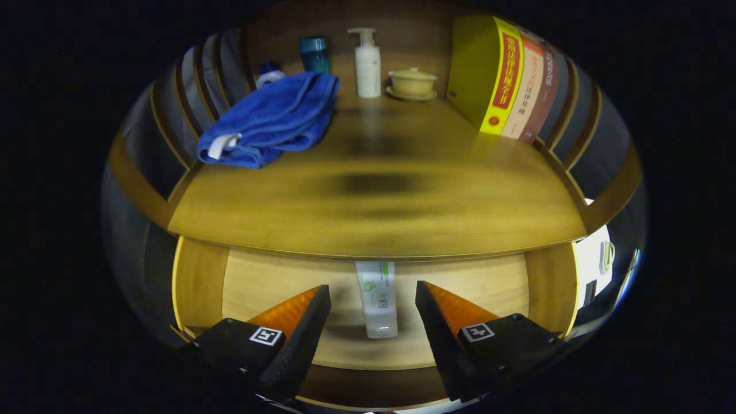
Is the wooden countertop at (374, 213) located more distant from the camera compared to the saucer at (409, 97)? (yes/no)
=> No
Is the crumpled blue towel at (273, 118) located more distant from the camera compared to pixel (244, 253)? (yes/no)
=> No
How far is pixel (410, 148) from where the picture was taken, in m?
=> 0.190 meters
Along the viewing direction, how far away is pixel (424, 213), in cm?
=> 14.3 centimeters
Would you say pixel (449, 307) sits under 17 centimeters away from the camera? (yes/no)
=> Yes
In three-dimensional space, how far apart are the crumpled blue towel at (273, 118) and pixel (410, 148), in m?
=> 0.155 meters
